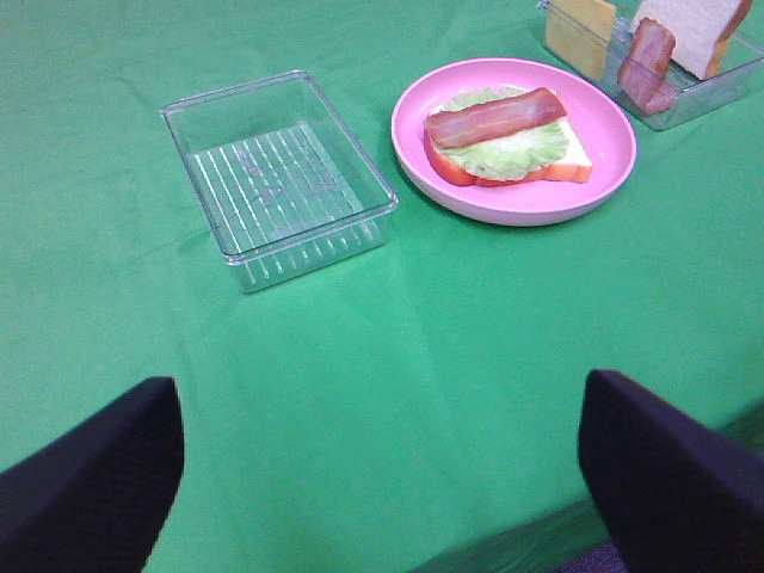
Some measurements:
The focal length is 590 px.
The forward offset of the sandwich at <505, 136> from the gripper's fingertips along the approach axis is 41.8 centimetres.
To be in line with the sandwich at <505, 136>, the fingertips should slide 11.6 centimetres to the right.
